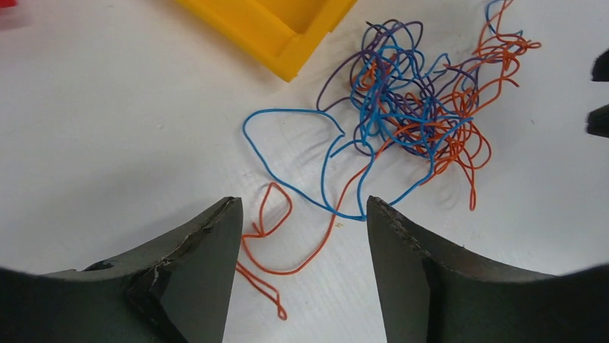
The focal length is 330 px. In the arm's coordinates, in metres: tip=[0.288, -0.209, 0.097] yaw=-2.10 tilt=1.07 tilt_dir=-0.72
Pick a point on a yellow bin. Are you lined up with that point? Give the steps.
Yellow bin: pixel (247, 17)
Where the gripper would land if it went straight down: (264, 210)
Error right in the image ≈ -0.023 m
Error up in the image ≈ 0.112 m
Image right, in the arm's axes = (cos(yaw), sin(yaw)) = (cos(-2.10), sin(-2.10)) = (-0.505, -0.863)
Image up, in the arm's axes = (-sin(yaw), cos(yaw)) = (0.863, -0.505)
Move = error right × image right + error up × image up = -0.023 × (-0.505, -0.863) + 0.112 × (0.863, -0.505) = (0.108, -0.037) m
New position = tip + move = (0.288, -0.209) + (0.108, -0.037) = (0.396, -0.246) m
Length of the move = √(0.108² + (-0.037)²) = 0.114 m
Lined up (within 0.02 m)? 0.114 ≥ 0.02, so no
